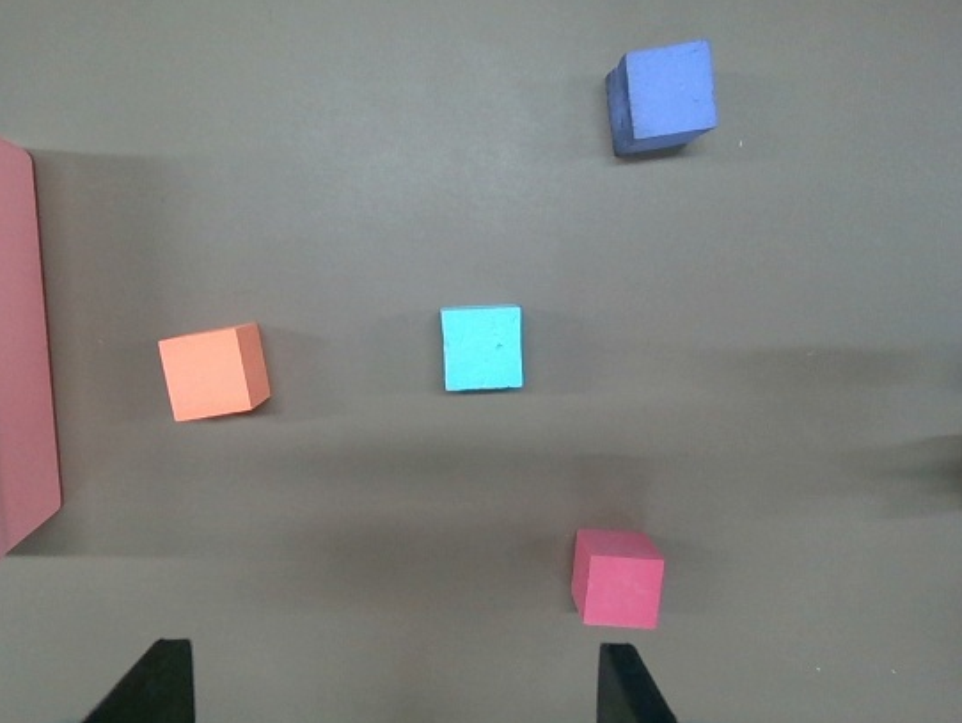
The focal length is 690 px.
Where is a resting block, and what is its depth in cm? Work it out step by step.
Position in the image: (659, 89)
Edges: (609, 106), (712, 90)
Apparent span = √((712 - 609)² + (106 - 90)²) = 104 px
True span ≈ 7.4 cm
Depth = focal length × true span / apparent span = 690 × 7.4 / 104 = 49.1 cm
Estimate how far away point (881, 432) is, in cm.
57.4
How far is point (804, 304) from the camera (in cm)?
55.6
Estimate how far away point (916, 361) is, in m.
0.56
